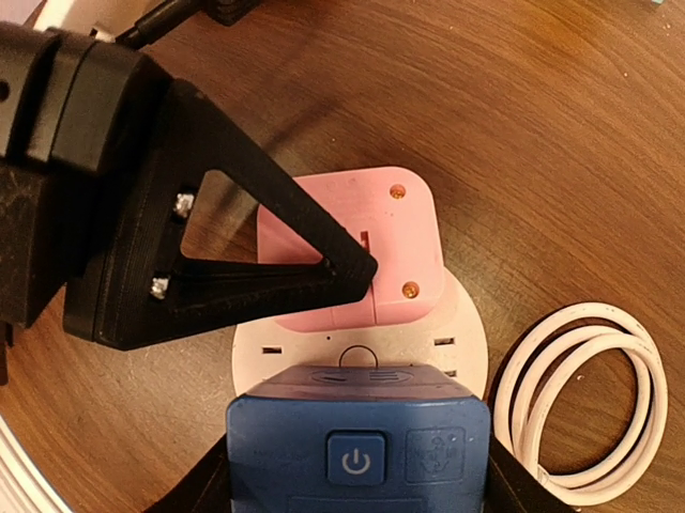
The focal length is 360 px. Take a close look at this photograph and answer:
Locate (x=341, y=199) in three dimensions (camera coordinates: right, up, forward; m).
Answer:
(-0.002, 0.020, 0.132)

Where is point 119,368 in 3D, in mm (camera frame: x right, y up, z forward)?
(-134, -67, 177)

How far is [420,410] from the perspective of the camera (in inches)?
2.94

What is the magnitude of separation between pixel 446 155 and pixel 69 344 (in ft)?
0.844

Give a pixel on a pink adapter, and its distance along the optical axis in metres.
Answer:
[398, 241], 0.129 metres

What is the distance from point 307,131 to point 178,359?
0.459ft

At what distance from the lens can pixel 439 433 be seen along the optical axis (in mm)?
73

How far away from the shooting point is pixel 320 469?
7.2cm

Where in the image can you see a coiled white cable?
[583,406]

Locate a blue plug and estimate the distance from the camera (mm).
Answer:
(359, 422), 74 mm

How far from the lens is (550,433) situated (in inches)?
5.75

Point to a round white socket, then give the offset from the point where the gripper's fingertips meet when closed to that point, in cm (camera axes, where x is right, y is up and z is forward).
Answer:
(462,340), offset (4.9, 1.6, 6.1)

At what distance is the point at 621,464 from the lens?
0.133m

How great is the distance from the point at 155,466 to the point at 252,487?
0.485 feet

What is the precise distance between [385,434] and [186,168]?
0.074 m

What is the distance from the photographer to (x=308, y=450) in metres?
0.073

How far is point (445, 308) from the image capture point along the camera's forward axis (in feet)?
0.510

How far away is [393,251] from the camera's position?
0.128m

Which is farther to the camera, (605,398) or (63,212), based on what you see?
(605,398)

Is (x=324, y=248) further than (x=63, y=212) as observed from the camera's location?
Yes

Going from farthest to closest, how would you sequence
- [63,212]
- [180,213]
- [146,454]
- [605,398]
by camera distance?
[146,454]
[605,398]
[180,213]
[63,212]
